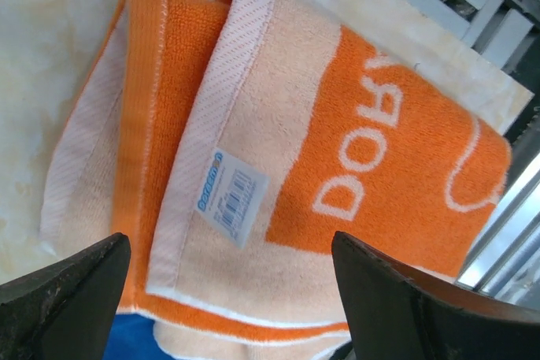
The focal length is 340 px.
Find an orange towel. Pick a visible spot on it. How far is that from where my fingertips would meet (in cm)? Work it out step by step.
Where the fingertips would meet: pixel (230, 238), depth ≈ 14.9 cm
Orange towel: pixel (345, 157), depth ≈ 17.2 cm
Ahead = object depth - fingertip depth = 17.2 - 14.9 = 2.3 cm
Right of the fingertips ≈ 5.8 cm
Down from the fingertips ≈ -3.7 cm
Total distance = √(ahead² + right² + down²) = √(2.3² + 5.8² + (-3.7)²) = 7.3 cm
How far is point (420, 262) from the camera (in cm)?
20.7
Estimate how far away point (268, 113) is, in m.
0.157
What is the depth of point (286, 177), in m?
0.168
